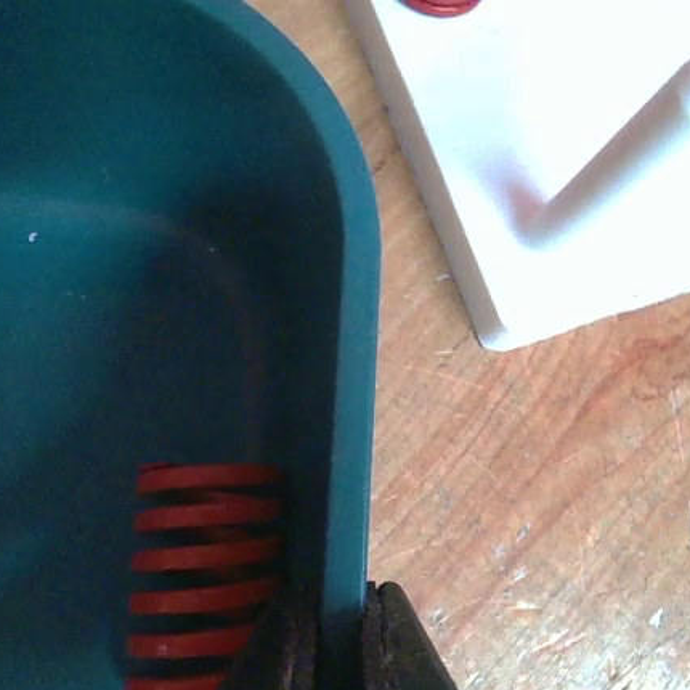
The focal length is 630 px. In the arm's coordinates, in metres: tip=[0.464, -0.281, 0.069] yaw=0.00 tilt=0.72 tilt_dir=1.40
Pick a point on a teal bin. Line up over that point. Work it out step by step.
Teal bin: at (93, 215)
Going straight down, the gripper lands at: (339, 612)
Gap right in the image ≈ -0.051 m
Gap up in the image ≈ 0.082 m
Image right, in the arm's axes = (cos(yaw), sin(yaw)) = (cos(0.00), sin(0.00)) = (1.000, 0.000)
Image up, in the arm's axes = (-sin(yaw), cos(yaw)) = (0.000, 1.000)
Move = gap right · image right + gap up · image up = -0.051 · (1.000, 0.000) + 0.082 · (0.000, 1.000) = (-0.051, 0.082) m
Target = tip + move = (0.464, -0.281) + (-0.051, 0.082) = (0.413, -0.199) m
Length of the move = √((-0.051)² + 0.082²) = 0.097 m
Lined up already (within 0.02 m)? 0.097 ≥ 0.02, so no
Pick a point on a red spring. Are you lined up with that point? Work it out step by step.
Red spring: at (207, 517)
Going straight down, the gripper lands at: (339, 612)
Gap right in the image ≈ -0.021 m
Gap up in the image ≈ 0.015 m
Image right, in the arm's axes = (cos(yaw), sin(yaw)) = (cos(0.00), sin(0.00)) = (1.000, 0.000)
Image up, in the arm's axes = (-sin(yaw), cos(yaw)) = (0.000, 1.000)
Move = gap right · image right + gap up · image up = -0.021 · (1.000, 0.000) + 0.015 · (0.000, 1.000) = (-0.021, 0.015) m
Target = tip + move = (0.464, -0.281) + (-0.021, 0.015) = (0.443, -0.266) m
Length of the move = √((-0.021)² + 0.015²) = 0.026 m
Lined up (within 0.02 m)? 0.026 ≥ 0.02, so no
